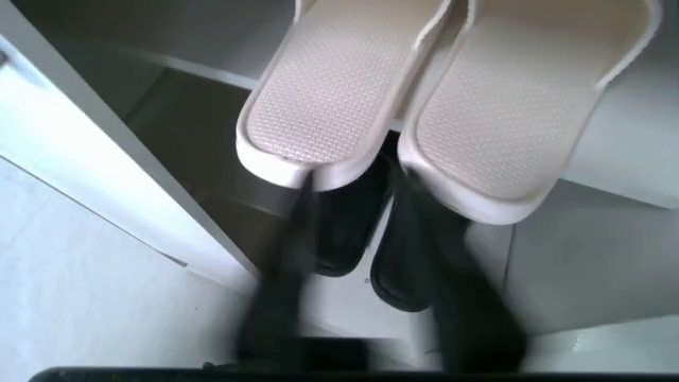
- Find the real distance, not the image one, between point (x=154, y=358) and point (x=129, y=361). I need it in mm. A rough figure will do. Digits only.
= 49
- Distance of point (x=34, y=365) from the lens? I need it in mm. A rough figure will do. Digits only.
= 683
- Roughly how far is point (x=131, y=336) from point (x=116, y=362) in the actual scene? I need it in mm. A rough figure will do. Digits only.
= 49
